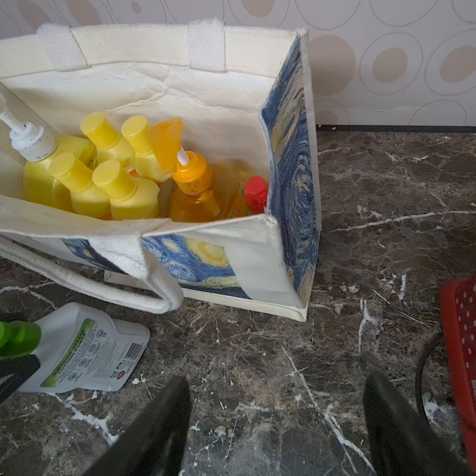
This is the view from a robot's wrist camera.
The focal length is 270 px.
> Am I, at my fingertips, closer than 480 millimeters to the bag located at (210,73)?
Yes.
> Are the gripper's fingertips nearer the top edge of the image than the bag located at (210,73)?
No.
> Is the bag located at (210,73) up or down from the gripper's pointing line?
Up.
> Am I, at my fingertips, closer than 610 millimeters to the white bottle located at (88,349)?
Yes.
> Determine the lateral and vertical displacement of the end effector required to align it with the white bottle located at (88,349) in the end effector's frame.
Left 221 millimeters / down 161 millimeters.
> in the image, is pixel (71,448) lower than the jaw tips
Yes.
